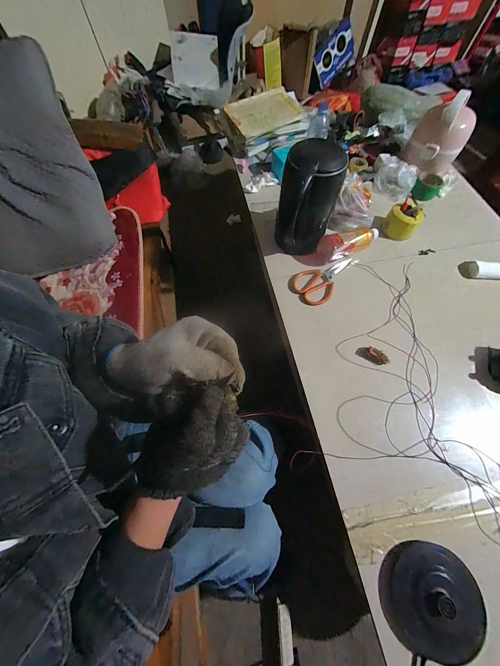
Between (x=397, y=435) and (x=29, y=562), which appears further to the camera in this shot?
(x=397, y=435)

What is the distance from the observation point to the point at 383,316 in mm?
589

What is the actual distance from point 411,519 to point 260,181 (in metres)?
0.96

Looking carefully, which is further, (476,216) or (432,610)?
(476,216)

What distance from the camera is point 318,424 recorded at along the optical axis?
19.44 inches

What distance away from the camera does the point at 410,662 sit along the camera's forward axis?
1.119 feet

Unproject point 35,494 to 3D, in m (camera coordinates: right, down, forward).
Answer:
(-0.161, 0.122, 0.175)

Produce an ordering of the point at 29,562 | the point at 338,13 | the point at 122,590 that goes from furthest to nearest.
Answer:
the point at 338,13
the point at 122,590
the point at 29,562

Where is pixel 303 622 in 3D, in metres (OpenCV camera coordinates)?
(0.146, 0.798, 0.639)

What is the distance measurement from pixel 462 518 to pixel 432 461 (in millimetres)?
94

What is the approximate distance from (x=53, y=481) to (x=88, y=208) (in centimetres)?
90.6

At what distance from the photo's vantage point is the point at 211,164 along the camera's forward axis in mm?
1457

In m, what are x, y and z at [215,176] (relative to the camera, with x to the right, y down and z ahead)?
(-0.220, -0.985, 1.464)

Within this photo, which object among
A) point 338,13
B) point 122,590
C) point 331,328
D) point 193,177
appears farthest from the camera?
point 338,13

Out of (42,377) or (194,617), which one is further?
(194,617)

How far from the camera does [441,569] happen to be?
374 millimetres

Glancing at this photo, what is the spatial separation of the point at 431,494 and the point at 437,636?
0.18 m

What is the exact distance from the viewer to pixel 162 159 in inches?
55.02

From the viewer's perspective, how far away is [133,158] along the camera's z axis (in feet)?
2.74

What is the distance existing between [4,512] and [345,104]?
2.23m

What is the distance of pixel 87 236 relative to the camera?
0.80 meters

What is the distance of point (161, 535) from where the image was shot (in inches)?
9.75

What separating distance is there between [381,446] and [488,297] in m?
0.50
